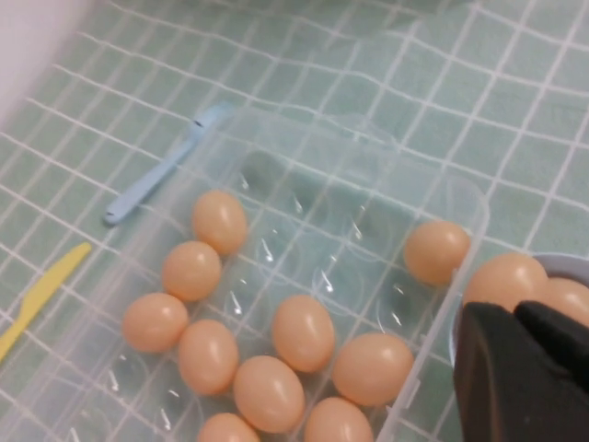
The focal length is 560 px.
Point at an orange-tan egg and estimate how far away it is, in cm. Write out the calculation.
Position in the image: (190, 271)
Edge pixels: (177, 297), (206, 244)
Size in pixels = sqrt((206 - 177)^2 + (297 - 244)^2) = 60 px
True size ≈ 4.5 cm
Distance from the camera = focal length * true size / size in pixels = 560 * 4.5 / 60 = 42.0 cm
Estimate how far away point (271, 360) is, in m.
0.377
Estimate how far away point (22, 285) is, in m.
0.525
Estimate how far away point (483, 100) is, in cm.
46.0
